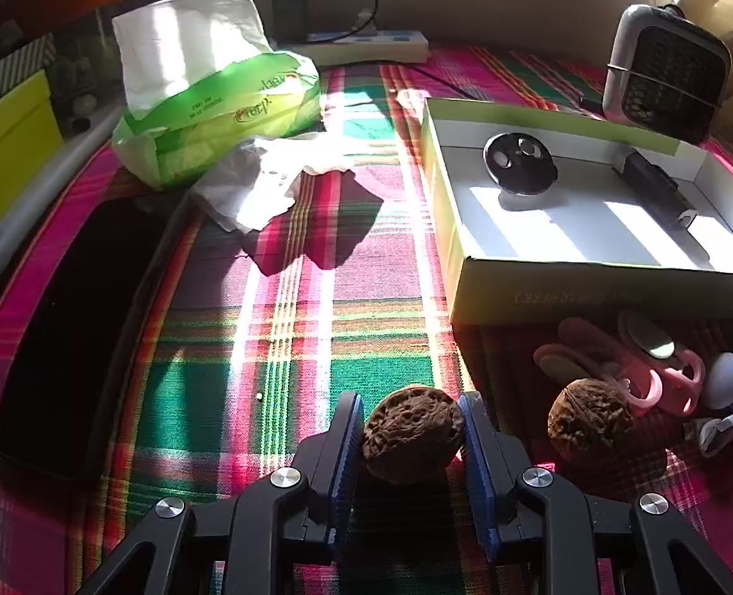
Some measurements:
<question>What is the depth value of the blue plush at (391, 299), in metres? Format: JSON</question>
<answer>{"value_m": null}</answer>
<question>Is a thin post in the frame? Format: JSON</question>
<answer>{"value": false}</answer>
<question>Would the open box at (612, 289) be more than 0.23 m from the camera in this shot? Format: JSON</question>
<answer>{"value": false}</answer>
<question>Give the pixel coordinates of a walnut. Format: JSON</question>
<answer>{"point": [413, 434]}</answer>
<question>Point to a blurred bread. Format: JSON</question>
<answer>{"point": null}</answer>
